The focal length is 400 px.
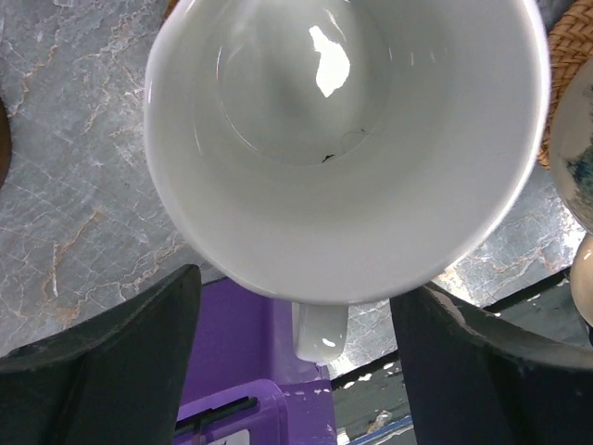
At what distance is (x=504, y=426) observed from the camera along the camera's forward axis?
0.067 m

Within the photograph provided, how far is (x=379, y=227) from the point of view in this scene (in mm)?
115

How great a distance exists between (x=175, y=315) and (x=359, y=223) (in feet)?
0.201

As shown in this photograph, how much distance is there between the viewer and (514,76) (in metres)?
0.088

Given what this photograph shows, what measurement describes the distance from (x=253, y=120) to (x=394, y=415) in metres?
0.235

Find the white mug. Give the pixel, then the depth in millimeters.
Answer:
(344,139), 171 millimeters

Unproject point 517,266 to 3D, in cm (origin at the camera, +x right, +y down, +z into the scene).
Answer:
(13.1, 2.6, 23.5)

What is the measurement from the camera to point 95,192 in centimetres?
18.4

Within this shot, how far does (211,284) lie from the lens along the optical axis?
21.6 cm

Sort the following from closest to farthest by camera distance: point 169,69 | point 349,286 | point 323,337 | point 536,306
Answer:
point 169,69 < point 349,286 < point 323,337 < point 536,306

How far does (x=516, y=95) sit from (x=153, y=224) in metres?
0.162

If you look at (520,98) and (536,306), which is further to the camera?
(536,306)

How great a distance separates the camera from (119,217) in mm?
191

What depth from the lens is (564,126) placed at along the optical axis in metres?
0.154

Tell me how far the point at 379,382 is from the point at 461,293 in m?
0.083

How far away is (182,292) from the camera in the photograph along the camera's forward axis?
0.127m

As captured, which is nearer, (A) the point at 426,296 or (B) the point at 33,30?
(A) the point at 426,296

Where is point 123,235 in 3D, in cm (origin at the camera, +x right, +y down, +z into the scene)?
(-8.5, 0.6, 19.6)
